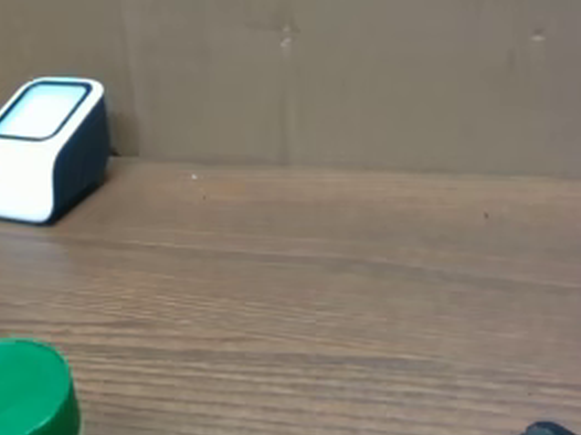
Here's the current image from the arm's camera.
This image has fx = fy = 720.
<question>Estimate depth: the spot at 453,356. Measure in mm. Number only.</question>
<answer>415</answer>
<question>I'd like the distance from the camera to the spot at 460,356. Measure in mm. Number only.</question>
<answer>415</answer>
<question>How far is the spot at 416,166 from me, looking through this camera, in mm? Number only.</question>
<answer>638</answer>
